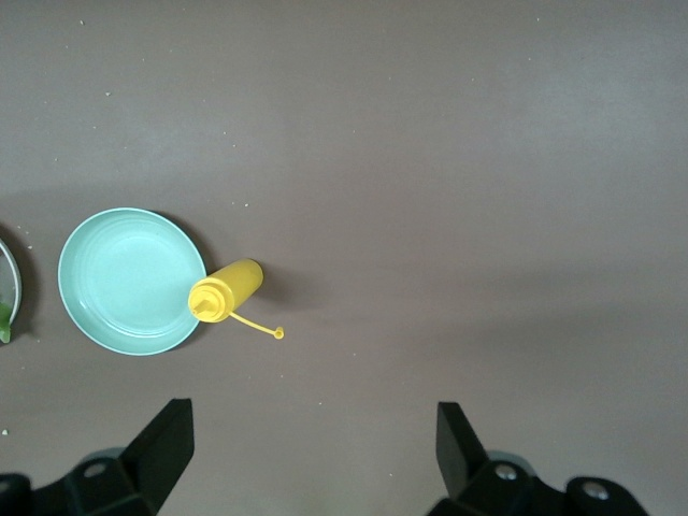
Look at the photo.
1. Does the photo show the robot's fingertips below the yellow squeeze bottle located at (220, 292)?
Yes.
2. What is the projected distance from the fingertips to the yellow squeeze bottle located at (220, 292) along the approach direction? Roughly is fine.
25 centimetres.
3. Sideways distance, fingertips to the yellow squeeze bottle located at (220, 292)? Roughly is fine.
Left: 11 centimetres.
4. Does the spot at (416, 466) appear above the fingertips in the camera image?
No.
